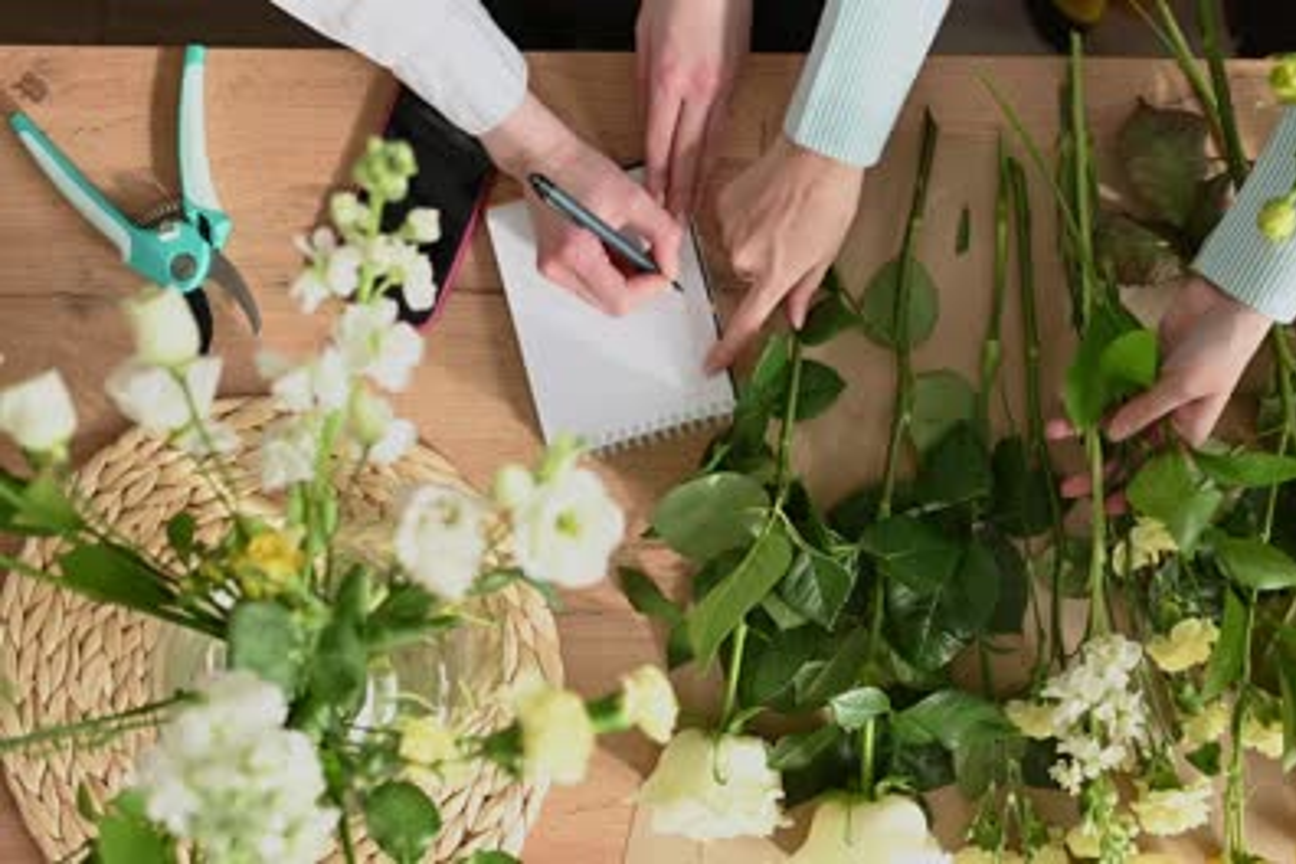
How far does the camera sit from the teal handle of shears @ (198, 152)? Answer in metres. Round it.
approx. 1.8m
I need the actual distance from the spiral notebook @ (610, 351) to the black pen @ (594, 227), not the on-screen one. Answer in metres. Round it.
approx. 0.1m
Tell me the distance between the teal handle of shears @ (198, 152) and the white rose @ (715, 790). Answer in metres. Round it.
approx. 0.6m
Find the distance between the black pen @ (594, 227) and the camera. Answer in metres. Round it.
approx. 1.8m
So how far away from us is the white rose @ (715, 790) in this picture? Answer in metres. Round it.
approx. 1.7m
How much distance separates the camera from the spiral notebook @ (610, 351)? Answer in metres. Round it.
approx. 1.8m
